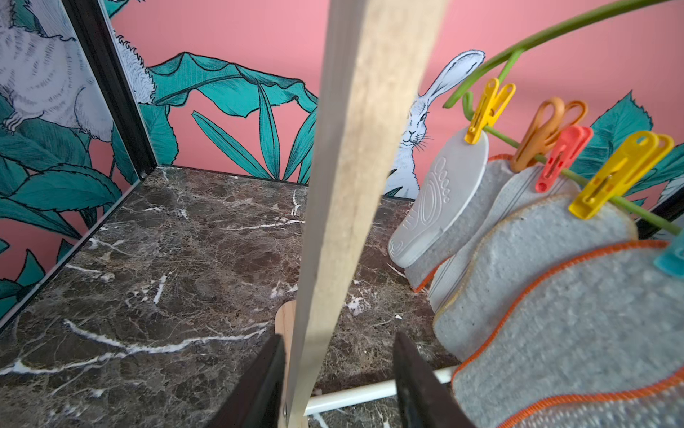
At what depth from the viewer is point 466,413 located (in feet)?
0.887

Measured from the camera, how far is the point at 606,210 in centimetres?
15.9

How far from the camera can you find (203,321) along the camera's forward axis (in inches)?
11.93

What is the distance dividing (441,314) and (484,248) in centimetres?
9.5

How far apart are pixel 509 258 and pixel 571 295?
45mm

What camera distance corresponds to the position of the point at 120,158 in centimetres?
45.0

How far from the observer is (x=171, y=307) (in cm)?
30.6

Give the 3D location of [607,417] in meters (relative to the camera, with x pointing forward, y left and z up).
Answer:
(0.169, -0.176, -0.126)

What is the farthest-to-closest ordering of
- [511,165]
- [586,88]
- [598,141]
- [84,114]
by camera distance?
1. [598,141]
2. [586,88]
3. [84,114]
4. [511,165]

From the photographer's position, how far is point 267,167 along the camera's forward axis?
52.7 cm

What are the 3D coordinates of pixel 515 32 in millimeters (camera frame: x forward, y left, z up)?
(393, -281, 276)

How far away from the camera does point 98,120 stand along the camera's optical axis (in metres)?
0.393

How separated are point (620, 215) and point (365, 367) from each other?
0.271m

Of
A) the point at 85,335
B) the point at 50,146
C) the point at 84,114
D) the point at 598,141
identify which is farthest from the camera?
the point at 598,141

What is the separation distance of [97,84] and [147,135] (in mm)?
105

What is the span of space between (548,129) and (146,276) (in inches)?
18.11

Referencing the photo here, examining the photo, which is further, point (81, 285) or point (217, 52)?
point (217, 52)

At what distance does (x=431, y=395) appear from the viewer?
0.216 feet

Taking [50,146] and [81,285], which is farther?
[50,146]

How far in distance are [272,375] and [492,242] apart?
0.687ft

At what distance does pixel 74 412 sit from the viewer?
0.227 meters

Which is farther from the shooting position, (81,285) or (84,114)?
(84,114)

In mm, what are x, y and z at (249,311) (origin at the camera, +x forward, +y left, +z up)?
(321, 123, -121)
